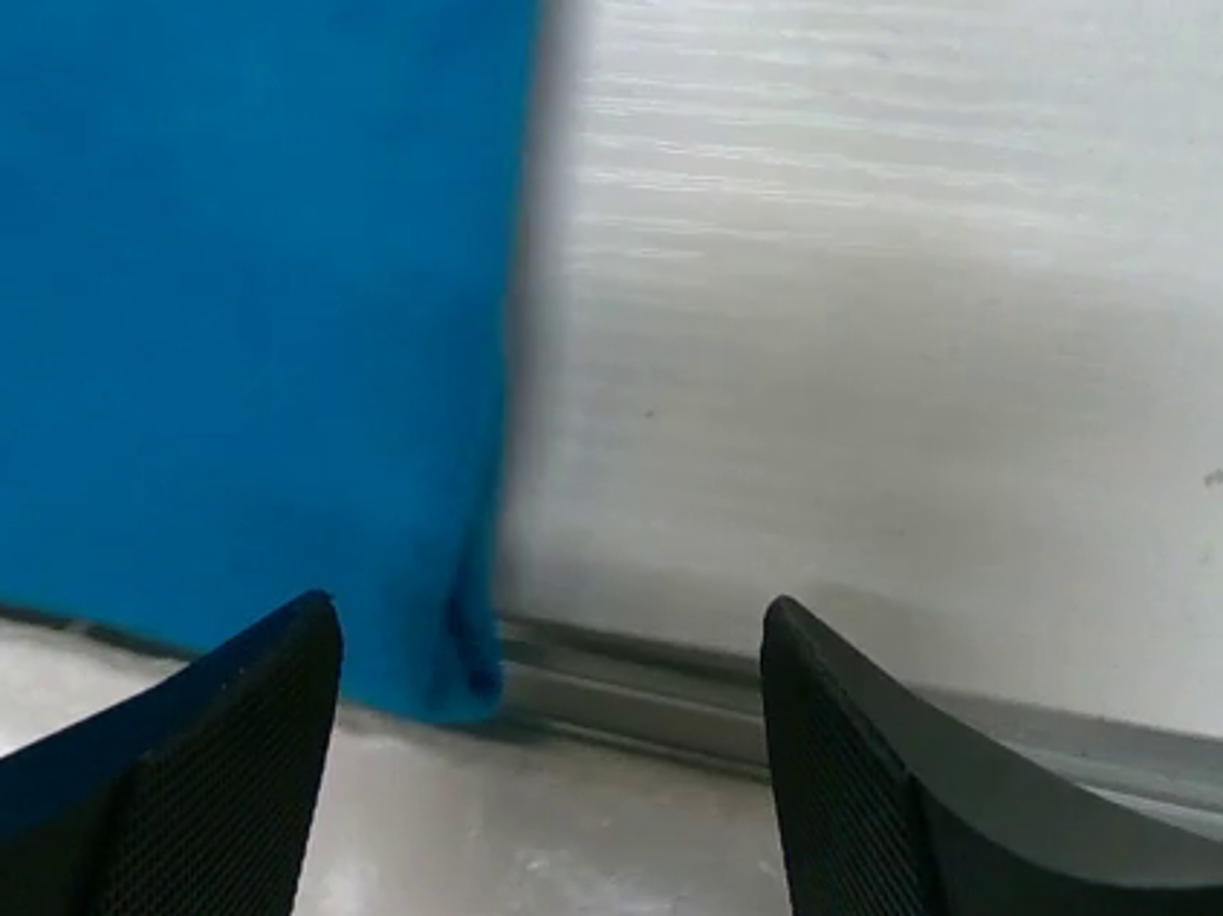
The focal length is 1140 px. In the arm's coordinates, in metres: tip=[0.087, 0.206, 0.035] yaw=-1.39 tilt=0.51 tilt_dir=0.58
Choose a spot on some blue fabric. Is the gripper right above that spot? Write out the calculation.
Blue fabric: at (96, 105)
Spot straight below the gripper: (592, 538)
Gap right in the picture ≈ -0.066 m
Gap up in the picture ≈ 0.062 m
Picture right, in the arm's axes = (cos(yaw), sin(yaw)) = (cos(-1.39), sin(-1.39)) = (0.180, -0.984)
Picture up, in the arm's axes = (-sin(yaw), cos(yaw)) = (0.984, 0.180)
Move = gap right × picture right + gap up × picture up = -0.066 × (0.180, -0.984) + 0.062 × (0.984, 0.180) = (0.049, 0.076) m
Goal = tip + move = (0.087, 0.206) + (0.049, 0.076) = (0.136, 0.282) m
Distance to move = √(0.049² + 0.076²) = 0.090 m
Lined up (within 0.02 m)? 0.090 ≥ 0.02, so no
